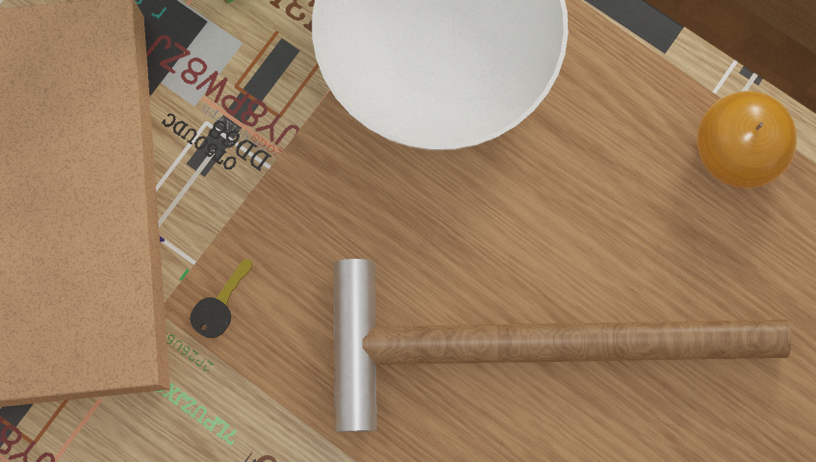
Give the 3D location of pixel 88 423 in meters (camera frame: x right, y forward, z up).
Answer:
(-0.209, 0.908, -0.126)

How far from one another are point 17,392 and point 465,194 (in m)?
0.316

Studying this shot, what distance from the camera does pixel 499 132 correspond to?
2.908 feet

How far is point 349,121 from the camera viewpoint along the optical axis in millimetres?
945

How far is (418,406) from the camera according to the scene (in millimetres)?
909

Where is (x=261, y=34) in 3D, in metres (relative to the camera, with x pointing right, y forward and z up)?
(-0.101, 0.957, 0.135)

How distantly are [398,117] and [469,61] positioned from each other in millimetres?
65

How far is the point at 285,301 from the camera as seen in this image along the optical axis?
0.922 metres

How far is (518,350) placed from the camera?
0.892 m

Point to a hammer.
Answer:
[512,343]

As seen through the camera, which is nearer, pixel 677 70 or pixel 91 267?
pixel 91 267

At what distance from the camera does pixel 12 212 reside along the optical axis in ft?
2.920

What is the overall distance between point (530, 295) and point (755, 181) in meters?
0.163

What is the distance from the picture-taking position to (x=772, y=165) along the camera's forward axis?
2.914 feet

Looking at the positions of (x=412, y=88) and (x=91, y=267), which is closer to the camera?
(x=91, y=267)

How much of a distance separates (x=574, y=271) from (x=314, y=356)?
0.182 metres

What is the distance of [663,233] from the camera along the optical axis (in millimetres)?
930
